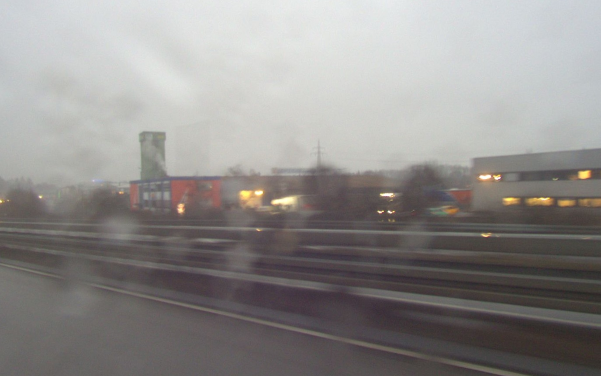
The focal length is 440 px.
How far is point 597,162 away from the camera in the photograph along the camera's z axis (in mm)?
61848

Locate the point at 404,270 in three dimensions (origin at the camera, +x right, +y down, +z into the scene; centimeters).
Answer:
(132, 103, 566)

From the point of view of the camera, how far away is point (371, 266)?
5.90 meters

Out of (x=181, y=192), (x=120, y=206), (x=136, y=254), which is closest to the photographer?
(x=136, y=254)

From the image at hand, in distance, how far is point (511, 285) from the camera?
491cm

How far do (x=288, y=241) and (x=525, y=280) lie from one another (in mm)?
3413

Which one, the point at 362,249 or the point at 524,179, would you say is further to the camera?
the point at 524,179

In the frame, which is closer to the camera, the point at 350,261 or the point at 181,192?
the point at 350,261

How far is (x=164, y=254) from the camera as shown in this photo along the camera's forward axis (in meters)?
8.64

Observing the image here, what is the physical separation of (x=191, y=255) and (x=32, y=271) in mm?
5790

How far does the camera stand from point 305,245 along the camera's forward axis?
7012 millimetres

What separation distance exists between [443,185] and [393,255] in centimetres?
4189

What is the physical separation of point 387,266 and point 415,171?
4119 centimetres

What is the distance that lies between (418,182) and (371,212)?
17533 millimetres

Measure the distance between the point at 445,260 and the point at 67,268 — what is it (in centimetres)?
937

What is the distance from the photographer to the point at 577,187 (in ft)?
209

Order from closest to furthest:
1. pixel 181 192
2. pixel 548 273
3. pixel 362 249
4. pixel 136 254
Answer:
1. pixel 548 273
2. pixel 362 249
3. pixel 136 254
4. pixel 181 192

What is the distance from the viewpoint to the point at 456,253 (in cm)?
567

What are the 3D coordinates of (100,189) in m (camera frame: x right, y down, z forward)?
(-22.15, 0.22, 46.61)

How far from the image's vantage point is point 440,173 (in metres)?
46.1

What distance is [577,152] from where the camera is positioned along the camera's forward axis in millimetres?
63760

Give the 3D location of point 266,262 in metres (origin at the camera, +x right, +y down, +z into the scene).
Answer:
(-0.57, 1.17, 7.03)

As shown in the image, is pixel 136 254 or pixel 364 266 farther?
pixel 136 254
